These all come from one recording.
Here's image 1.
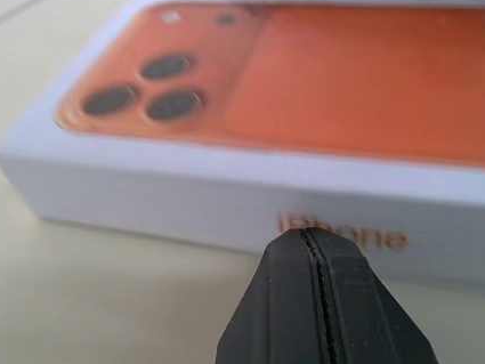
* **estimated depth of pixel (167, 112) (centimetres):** 11.5
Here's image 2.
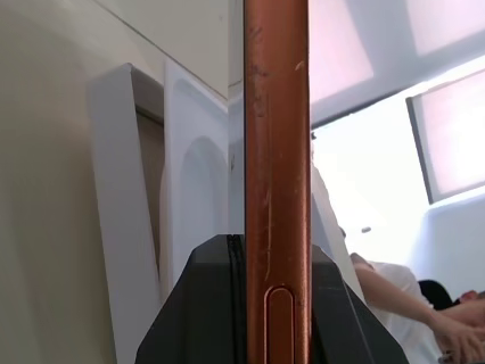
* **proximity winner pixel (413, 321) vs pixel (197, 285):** pixel (197, 285)
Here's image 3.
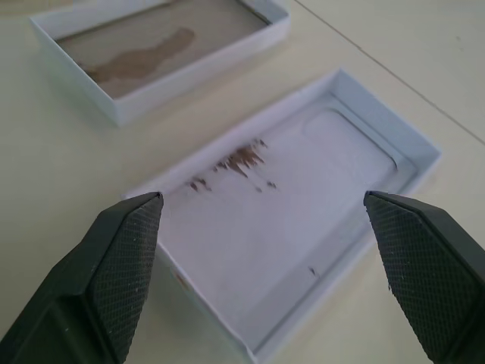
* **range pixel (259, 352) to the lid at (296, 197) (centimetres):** 9.7
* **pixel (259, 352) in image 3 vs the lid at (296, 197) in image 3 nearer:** pixel (259, 352) in image 3
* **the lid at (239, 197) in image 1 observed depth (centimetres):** 9.7
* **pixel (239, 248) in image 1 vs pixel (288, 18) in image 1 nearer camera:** pixel (239, 248) in image 1
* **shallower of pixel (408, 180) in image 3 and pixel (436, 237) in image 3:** pixel (436, 237) in image 3
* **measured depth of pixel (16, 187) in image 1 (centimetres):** 12.2
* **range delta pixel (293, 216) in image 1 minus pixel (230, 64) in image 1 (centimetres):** -3.0
